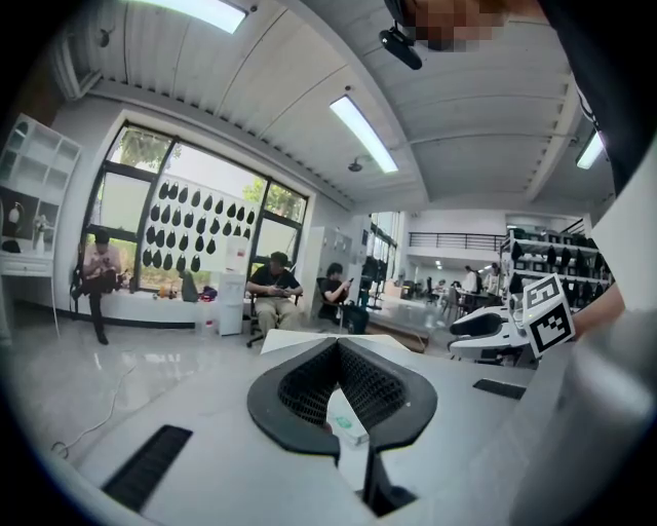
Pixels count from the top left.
How far is pixel (201, 200) from where the picture was taken? I need it in m. A rough figure will do. -> 1.8m
How much distance separates the camera from pixel (298, 126)? I need it in m. A rough figure will do. -> 1.7m
When you look at this photo, can you tell me which of the two, pixel (204, 358) or pixel (211, 209), is positioned farther away from the camera that took it? -> Pixel (211, 209)
